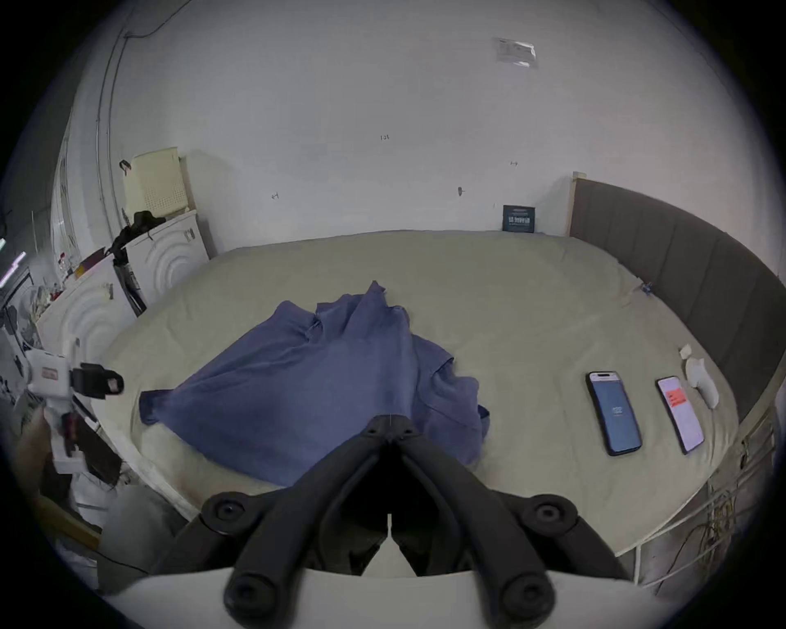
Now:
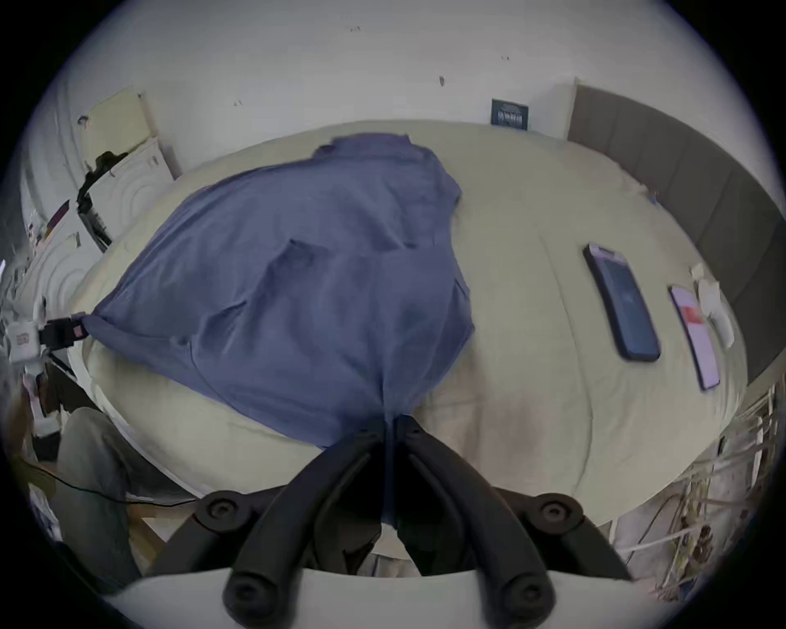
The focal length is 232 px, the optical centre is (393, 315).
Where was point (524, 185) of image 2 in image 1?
[540, 321]
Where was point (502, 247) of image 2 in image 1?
[527, 393]
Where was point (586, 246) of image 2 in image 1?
[587, 374]
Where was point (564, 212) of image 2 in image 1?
[571, 344]
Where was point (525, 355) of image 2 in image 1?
[543, 469]
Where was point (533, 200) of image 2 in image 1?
[547, 337]
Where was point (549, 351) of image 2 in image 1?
[557, 464]
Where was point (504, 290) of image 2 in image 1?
[529, 428]
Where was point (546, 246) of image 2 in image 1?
[557, 384]
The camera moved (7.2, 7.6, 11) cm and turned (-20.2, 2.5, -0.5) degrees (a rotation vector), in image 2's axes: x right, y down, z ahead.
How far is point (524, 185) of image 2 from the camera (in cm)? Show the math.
Match in image 1: (540, 321)
Lens distortion: too large to triangulate
Depth ≈ 29.6 cm
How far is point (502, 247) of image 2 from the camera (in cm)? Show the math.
Match in image 1: (527, 393)
Lens distortion: too large to triangulate
Depth ≈ 21.6 cm
